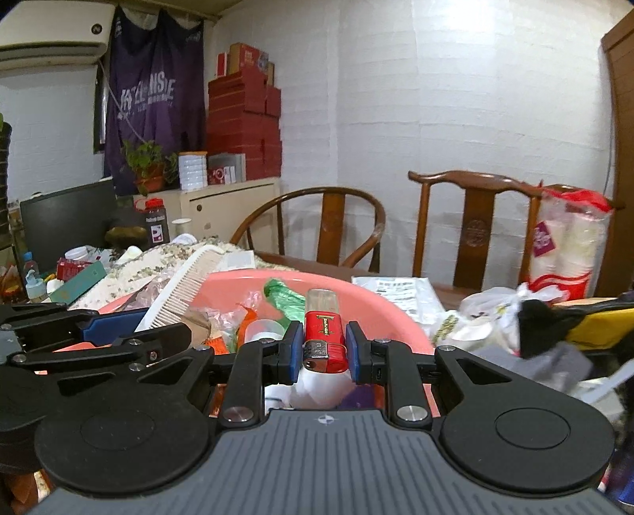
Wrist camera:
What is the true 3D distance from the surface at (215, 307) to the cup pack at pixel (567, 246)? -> 548 mm
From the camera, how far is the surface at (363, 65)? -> 1253 mm
